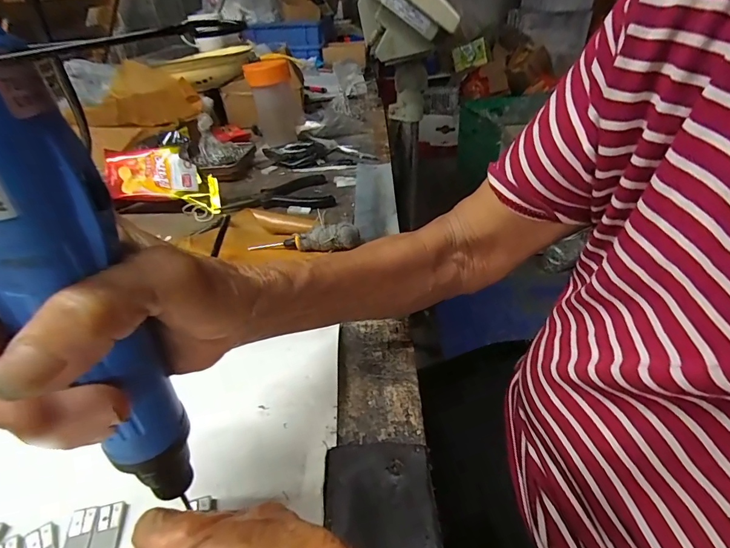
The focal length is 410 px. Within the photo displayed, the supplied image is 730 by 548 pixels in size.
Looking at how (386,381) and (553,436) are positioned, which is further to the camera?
(386,381)

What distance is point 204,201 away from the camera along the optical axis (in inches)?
21.44

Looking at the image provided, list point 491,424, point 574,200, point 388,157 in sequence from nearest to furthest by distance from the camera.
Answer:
point 574,200 < point 491,424 < point 388,157

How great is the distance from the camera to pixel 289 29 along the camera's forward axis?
159.8cm

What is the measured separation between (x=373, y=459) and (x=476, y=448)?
35.8 cm

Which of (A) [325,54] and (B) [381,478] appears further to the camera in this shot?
(A) [325,54]

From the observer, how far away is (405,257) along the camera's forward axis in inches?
11.01

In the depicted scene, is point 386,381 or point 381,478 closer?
point 381,478

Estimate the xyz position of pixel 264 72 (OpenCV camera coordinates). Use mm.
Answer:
(-163, -324, 660)

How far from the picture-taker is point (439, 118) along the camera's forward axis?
2.56m

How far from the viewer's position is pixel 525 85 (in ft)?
8.10

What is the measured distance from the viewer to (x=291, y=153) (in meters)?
0.66

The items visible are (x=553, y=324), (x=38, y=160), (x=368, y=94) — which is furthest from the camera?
(x=368, y=94)

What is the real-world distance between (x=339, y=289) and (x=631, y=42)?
0.622 ft

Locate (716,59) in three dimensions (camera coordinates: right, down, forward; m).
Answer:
(0.143, -0.087, 0.166)

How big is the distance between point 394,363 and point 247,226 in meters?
0.27

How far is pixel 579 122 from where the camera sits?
221 millimetres

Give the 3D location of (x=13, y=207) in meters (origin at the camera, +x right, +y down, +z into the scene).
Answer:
(-0.091, -0.017, 0.105)

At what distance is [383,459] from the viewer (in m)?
0.24

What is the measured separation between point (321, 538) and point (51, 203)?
5.93 inches

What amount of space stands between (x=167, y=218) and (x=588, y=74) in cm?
51.4

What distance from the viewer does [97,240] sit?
0.406 feet

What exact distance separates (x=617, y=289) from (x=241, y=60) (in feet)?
2.78
